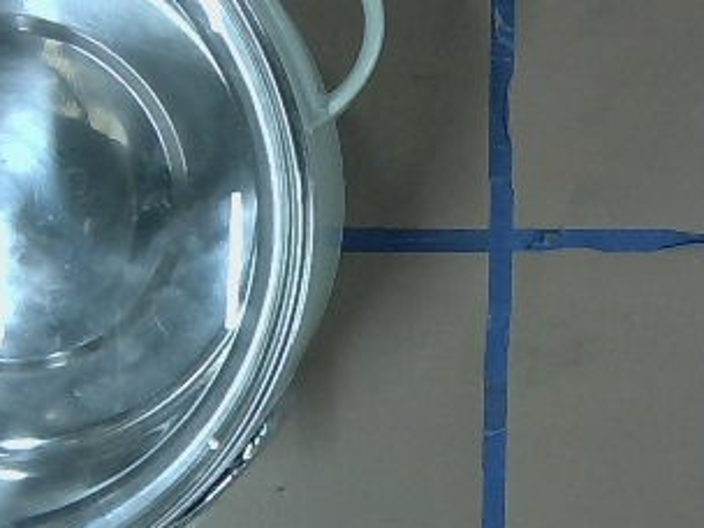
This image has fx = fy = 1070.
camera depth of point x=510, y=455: 46 centimetres
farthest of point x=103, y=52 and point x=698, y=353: Point x=698, y=353
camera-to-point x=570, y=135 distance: 44 centimetres
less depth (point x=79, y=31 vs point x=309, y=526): Point x=79, y=31
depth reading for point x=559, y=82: 44 centimetres
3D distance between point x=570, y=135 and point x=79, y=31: 20 centimetres
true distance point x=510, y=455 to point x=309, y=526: 9 centimetres
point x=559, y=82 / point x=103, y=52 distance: 18 centimetres
